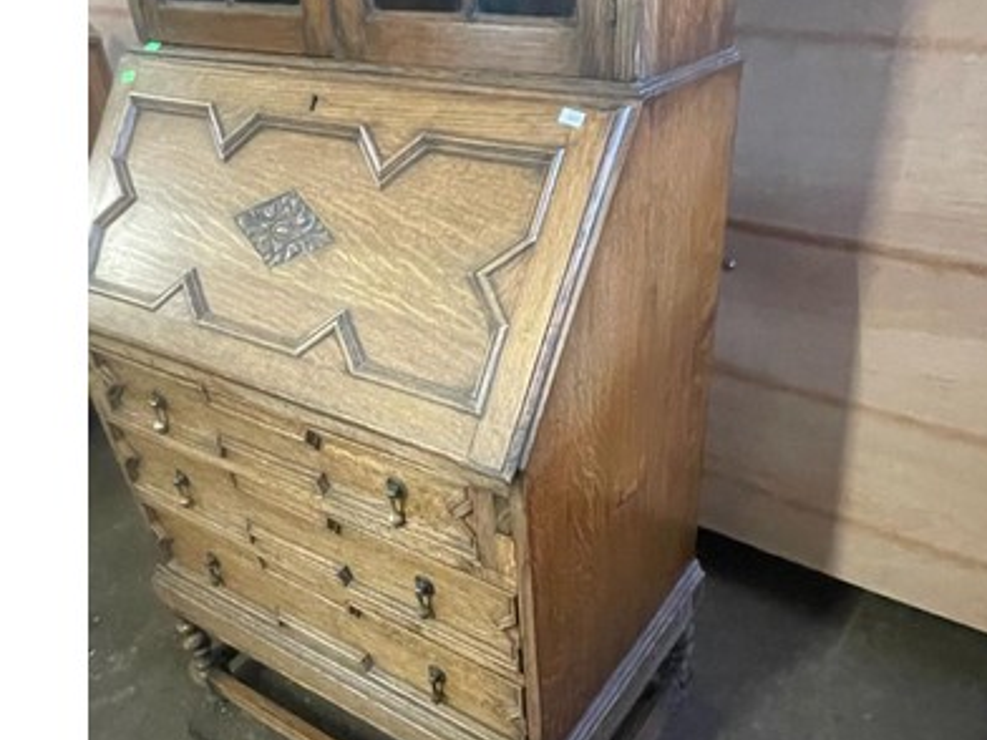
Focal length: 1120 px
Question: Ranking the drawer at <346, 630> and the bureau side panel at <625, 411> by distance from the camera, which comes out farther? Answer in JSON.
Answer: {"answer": "drawer"}

